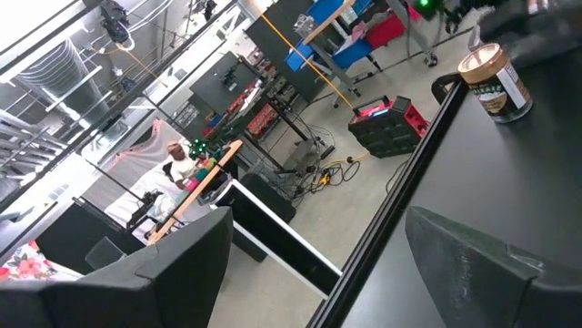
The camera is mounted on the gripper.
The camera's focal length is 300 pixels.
Q: Please estimate the real-world length of the tan-topped jar at pixel column 486, row 68, taking its longest visible dimension. Roughly is fine. Tell me briefly.
A: Approximately 12 centimeters.
Q: Looking at this photo, what's the depth of the tan-topped jar at pixel column 486, row 68? Roughly is fine. Tell me briefly.
A: Roughly 41 centimeters from the viewpoint.
